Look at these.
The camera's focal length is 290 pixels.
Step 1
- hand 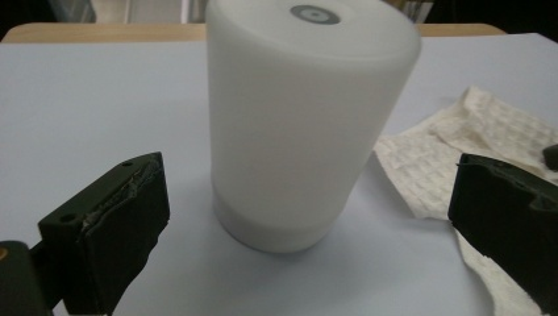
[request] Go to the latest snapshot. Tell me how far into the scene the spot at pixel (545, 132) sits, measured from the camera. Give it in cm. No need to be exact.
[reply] 27 cm
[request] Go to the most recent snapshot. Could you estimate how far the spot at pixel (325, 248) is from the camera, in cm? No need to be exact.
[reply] 18 cm
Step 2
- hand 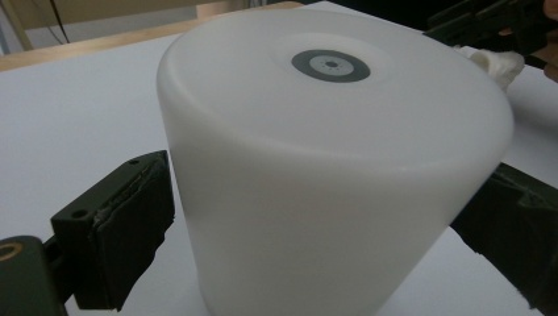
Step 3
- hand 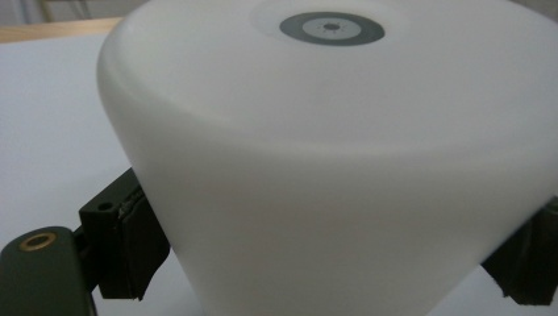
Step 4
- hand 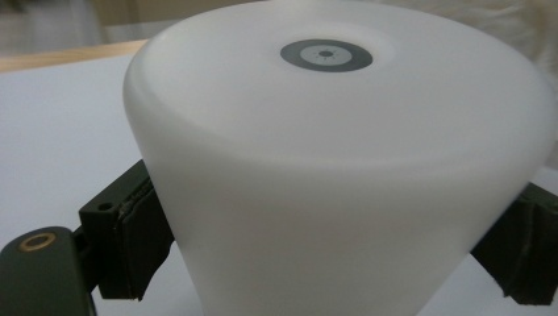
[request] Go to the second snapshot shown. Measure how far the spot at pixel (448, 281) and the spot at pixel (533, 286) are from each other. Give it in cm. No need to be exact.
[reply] 10 cm
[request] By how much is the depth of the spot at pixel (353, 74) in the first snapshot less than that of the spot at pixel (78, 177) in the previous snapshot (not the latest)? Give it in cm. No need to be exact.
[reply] 8 cm
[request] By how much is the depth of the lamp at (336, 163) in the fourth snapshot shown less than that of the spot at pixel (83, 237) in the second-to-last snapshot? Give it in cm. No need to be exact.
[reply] 2 cm
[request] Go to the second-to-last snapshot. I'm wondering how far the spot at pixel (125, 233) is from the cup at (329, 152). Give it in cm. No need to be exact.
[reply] 5 cm
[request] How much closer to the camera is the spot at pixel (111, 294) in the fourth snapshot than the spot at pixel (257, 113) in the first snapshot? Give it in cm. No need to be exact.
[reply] 3 cm
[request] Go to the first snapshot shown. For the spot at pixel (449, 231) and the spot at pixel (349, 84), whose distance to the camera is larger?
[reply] The spot at pixel (449, 231)
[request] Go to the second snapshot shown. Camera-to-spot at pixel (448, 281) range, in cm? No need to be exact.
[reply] 16 cm
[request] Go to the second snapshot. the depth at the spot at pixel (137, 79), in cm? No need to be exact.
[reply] 29 cm
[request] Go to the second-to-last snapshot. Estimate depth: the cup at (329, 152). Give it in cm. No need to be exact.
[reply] 5 cm
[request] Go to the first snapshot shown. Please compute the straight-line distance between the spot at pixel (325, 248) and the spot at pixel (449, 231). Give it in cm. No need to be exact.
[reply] 9 cm
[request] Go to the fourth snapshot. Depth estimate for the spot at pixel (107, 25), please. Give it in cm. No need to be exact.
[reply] 133 cm
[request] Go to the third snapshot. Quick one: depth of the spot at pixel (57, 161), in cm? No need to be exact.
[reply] 18 cm
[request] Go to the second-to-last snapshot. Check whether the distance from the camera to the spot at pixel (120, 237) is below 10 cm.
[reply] Yes
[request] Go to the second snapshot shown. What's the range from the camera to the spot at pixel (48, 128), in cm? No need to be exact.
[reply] 23 cm
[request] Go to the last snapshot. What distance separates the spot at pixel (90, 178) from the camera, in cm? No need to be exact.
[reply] 19 cm
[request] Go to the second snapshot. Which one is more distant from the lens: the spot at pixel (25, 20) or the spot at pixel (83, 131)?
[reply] The spot at pixel (25, 20)
